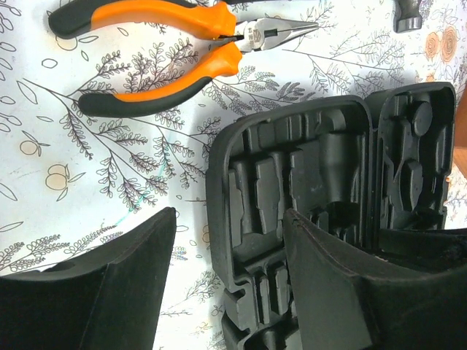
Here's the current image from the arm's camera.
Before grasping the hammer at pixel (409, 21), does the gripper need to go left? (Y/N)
N.

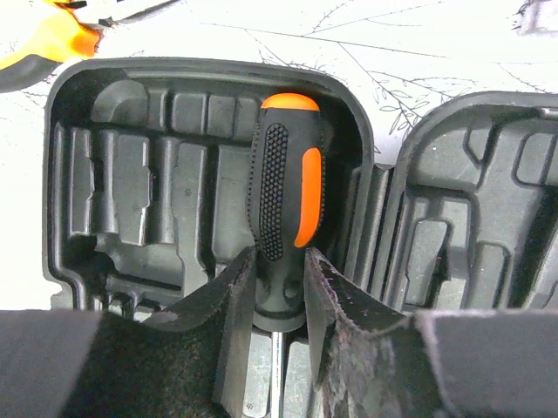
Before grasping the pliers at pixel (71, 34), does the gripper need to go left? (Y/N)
Y.

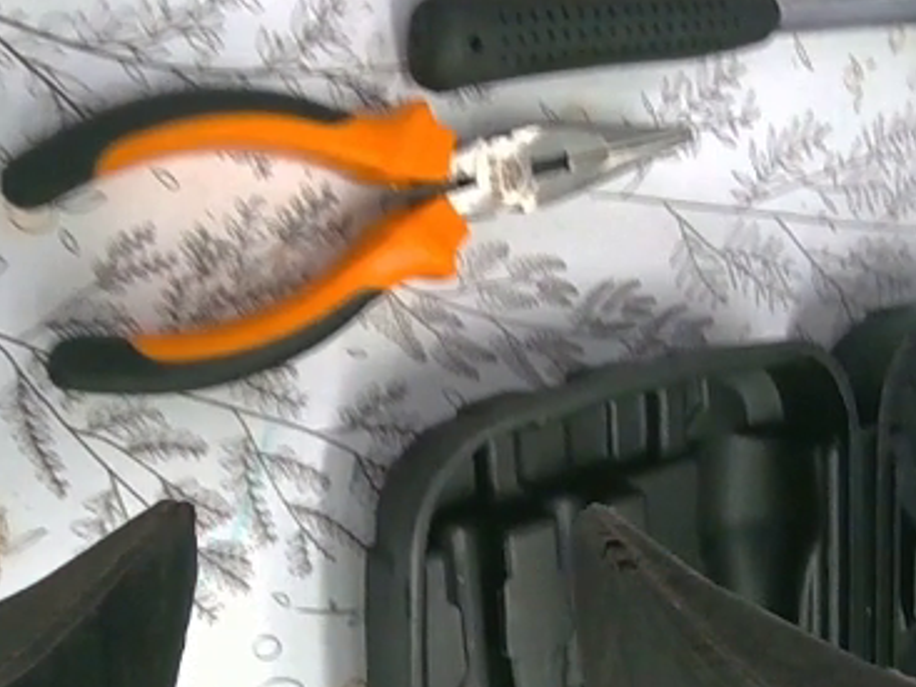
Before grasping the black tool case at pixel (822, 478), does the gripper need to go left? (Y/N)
N.

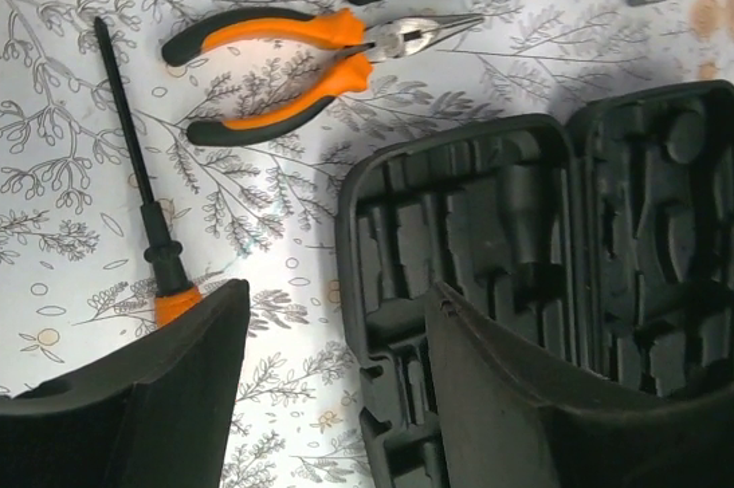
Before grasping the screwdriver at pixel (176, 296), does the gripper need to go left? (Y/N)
Y.

